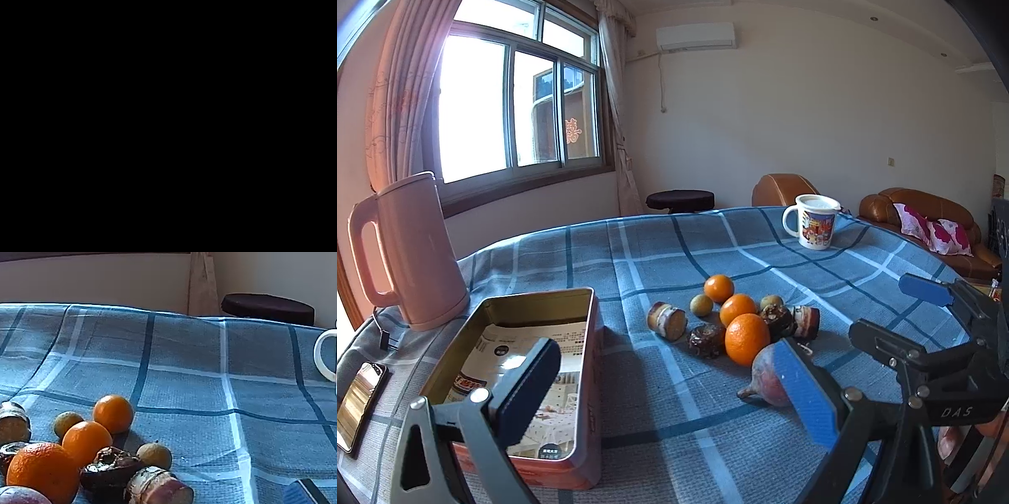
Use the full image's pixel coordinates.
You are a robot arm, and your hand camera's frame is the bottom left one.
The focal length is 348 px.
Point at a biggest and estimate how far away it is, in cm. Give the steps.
Position in the image: (44, 472)
Opposite edges: (14, 454), (78, 488)
Size in the image = √((78 - 14)² + (488 - 454)²) = 72 px
Physical size ≈ 4.5 cm
Distance from the camera = focal length × physical size / size in the image = 348 × 4.5 / 72 = 21.8 cm
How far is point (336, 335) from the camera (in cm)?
38.3
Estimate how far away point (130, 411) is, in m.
0.307
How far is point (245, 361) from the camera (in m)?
0.447
